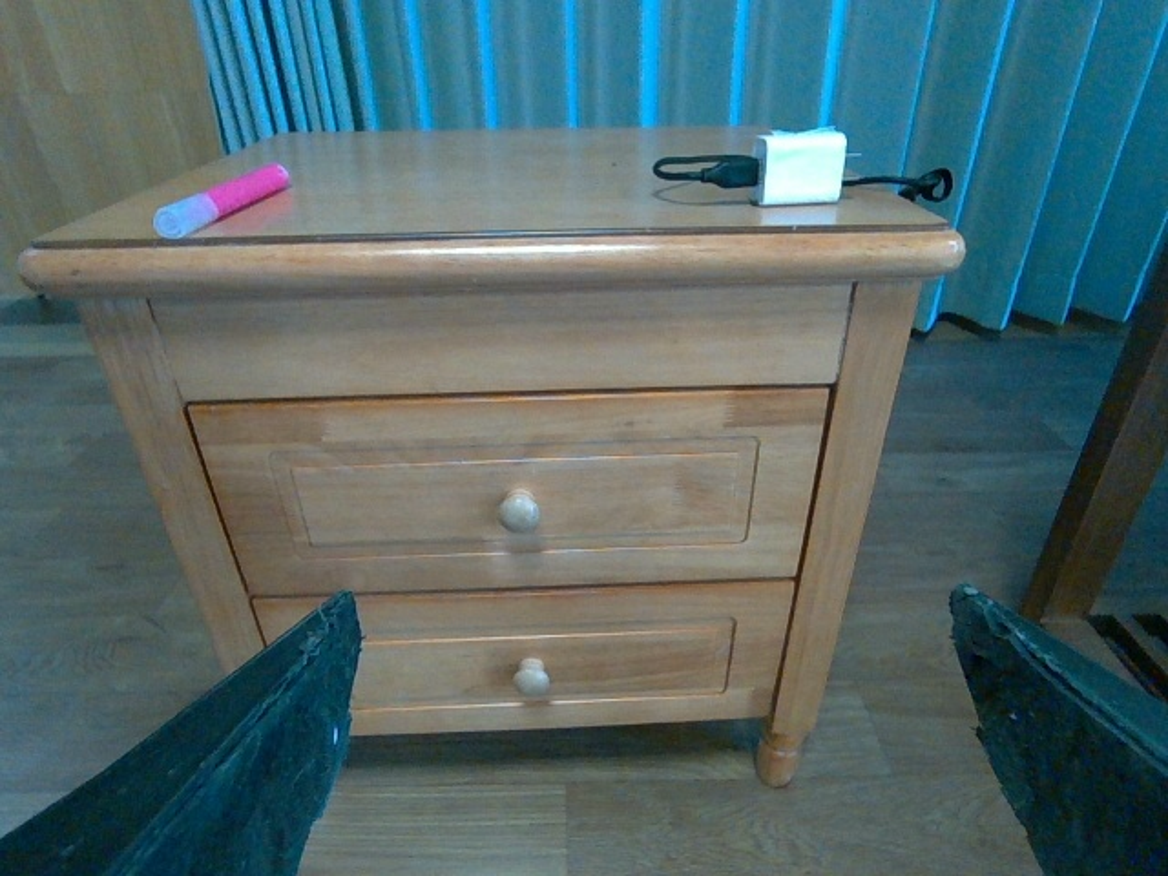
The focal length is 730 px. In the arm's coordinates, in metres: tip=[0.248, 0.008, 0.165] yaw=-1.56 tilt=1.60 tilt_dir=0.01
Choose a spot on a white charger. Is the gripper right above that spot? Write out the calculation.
White charger: at (802, 163)
Spot straight below the gripper: below the picture
Offset right in the picture: about 0.116 m
Offset up in the picture: about 0.358 m
Picture right, in the arm's axes = (cos(yaw), sin(yaw)) = (cos(-1.56), sin(-1.56)) = (0.011, -1.000)
Picture up, in the arm's axes = (-sin(yaw), cos(yaw)) = (1.000, 0.011)
Move = offset right * picture right + offset up * picture up = 0.116 * (0.011, -1.000) + 0.358 * (1.000, 0.011) = (0.359, -0.112) m
Goal = tip + move = (0.248, 0.008) + (0.359, -0.112) = (0.607, -0.104) m
Length of the move = sqrt(0.359^2 + (-0.112)^2) = 0.376 m
Lined up (within 0.02 m)? 0.376 >= 0.02, so no
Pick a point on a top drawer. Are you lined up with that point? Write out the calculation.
Top drawer: at (493, 490)
Spot straight below the gripper: below the picture
Offset right in the picture: about -0.071 m
Offset up in the picture: about 0.307 m
Picture right, in the arm's axes = (cos(yaw), sin(yaw)) = (cos(-1.56), sin(-1.56)) = (0.011, -1.000)
Picture up, in the arm's axes = (-sin(yaw), cos(yaw)) = (1.000, 0.011)
Move = offset right * picture right + offset up * picture up = -0.071 * (0.011, -1.000) + 0.307 * (1.000, 0.011) = (0.306, 0.074) m
Goal = tip + move = (0.248, 0.008) + (0.306, 0.074) = (0.554, 0.082) m
Length of the move = sqrt(0.306^2 + 0.074^2) = 0.315 m
Lined up (within 0.02 m)? 0.315 >= 0.02, so no
